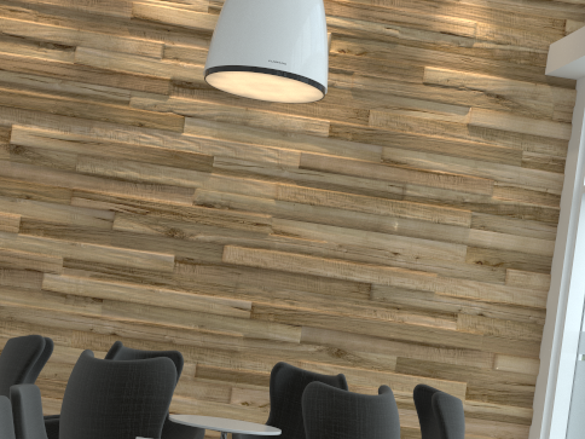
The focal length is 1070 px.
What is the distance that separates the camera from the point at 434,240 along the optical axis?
34.8 feet

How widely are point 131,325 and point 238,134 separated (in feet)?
6.98

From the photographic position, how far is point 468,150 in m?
10.7

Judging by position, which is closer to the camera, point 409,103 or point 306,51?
point 306,51

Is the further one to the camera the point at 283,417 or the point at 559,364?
the point at 559,364

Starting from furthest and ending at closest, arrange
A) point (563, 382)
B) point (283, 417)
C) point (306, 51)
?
point (563, 382) > point (283, 417) > point (306, 51)

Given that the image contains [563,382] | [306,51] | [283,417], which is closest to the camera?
[306,51]

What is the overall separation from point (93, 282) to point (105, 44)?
229 centimetres

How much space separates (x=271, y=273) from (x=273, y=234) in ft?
1.28

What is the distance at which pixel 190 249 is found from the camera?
1043cm

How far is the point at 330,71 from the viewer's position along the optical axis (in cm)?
1070

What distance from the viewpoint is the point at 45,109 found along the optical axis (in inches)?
410

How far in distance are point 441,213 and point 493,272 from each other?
79 cm

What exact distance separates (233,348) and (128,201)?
68.6 inches

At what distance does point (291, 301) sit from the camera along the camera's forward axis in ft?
34.3

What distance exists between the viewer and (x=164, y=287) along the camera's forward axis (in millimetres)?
10383

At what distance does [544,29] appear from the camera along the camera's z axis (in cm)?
1090

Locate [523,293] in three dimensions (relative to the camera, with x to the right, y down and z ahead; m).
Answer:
(2.30, 0.73, 10.64)

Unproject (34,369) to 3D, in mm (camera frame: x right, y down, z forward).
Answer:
(-1857, 1077, 7645)

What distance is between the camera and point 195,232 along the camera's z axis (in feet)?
34.2

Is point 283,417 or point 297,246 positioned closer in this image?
point 283,417

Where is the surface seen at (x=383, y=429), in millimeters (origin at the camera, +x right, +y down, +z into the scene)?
(536, 1231, 6196)

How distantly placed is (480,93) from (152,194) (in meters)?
3.37
